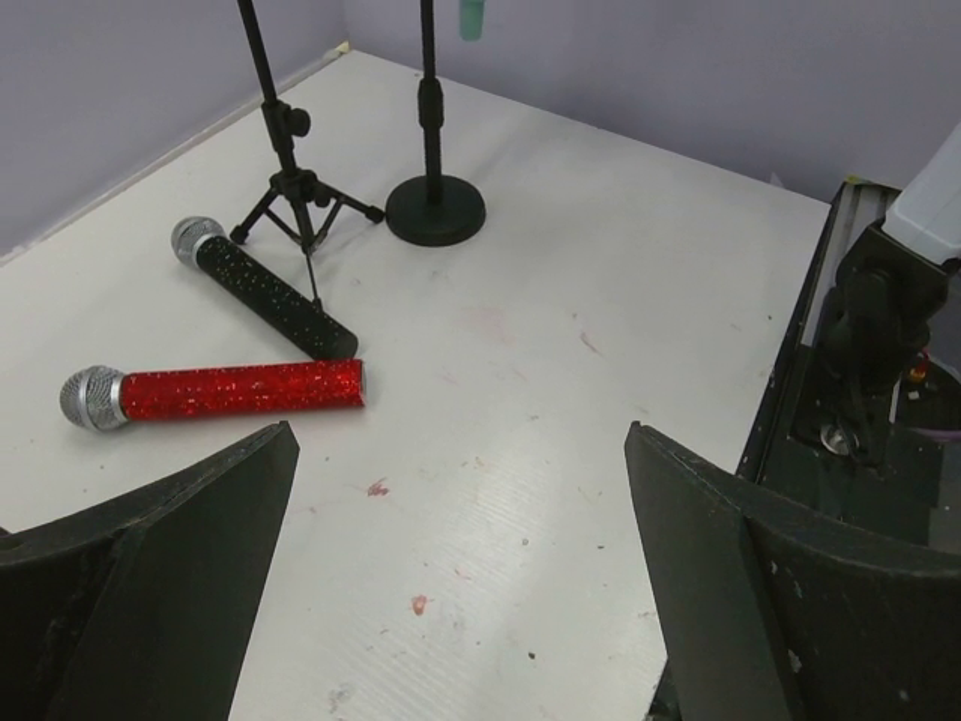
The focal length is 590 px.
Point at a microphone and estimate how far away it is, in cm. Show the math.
Pixel: (198, 239)
Endpoints: (249, 309), (276, 276)
Size in pixels = sqrt((276 - 249)^2 + (309 - 276)^2) = 43 px
Physical size ≈ 3.8 cm
Distance = focal length * physical size / size in pixels = 590 * 3.8 / 43 = 52.1 cm
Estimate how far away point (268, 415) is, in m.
0.486
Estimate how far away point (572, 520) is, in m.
0.437
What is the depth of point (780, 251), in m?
0.627
